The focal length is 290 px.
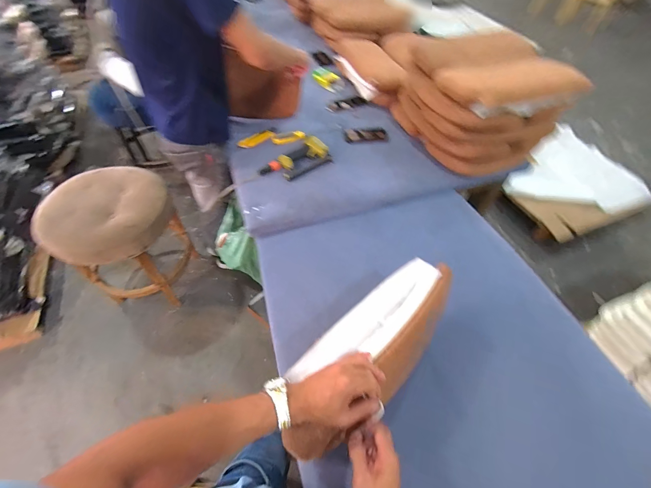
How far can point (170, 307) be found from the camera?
146.1 centimetres

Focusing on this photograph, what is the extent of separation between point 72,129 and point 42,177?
0.619m

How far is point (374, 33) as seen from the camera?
1.499 metres

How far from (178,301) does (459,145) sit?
150.1 centimetres

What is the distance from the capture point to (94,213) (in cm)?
109.3

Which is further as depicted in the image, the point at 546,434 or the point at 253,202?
the point at 253,202

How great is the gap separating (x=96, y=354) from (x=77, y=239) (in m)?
0.666

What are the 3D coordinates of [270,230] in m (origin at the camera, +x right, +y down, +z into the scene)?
(-0.163, -0.039, 0.872)

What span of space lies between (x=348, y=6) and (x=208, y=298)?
1.675 metres

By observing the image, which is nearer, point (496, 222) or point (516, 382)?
point (516, 382)

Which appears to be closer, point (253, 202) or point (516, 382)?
point (516, 382)

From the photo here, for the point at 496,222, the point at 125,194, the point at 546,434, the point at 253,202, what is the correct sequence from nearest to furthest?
1. the point at 546,434
2. the point at 253,202
3. the point at 125,194
4. the point at 496,222

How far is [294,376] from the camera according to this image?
0.484 metres

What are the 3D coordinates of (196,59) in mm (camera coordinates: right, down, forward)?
(-326, -465, 739)

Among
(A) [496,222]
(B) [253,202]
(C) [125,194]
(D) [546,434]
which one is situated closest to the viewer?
(D) [546,434]

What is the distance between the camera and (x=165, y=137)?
902 mm

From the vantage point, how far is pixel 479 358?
2.309 ft

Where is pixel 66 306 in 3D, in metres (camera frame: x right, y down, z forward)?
(-1.339, 0.325, 1.514)

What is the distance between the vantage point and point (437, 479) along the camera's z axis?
0.567 meters

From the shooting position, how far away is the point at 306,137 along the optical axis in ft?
3.496

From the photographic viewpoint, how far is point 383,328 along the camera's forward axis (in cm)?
53.2

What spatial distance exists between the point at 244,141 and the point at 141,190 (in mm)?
502

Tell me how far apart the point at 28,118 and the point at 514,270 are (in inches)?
103.21
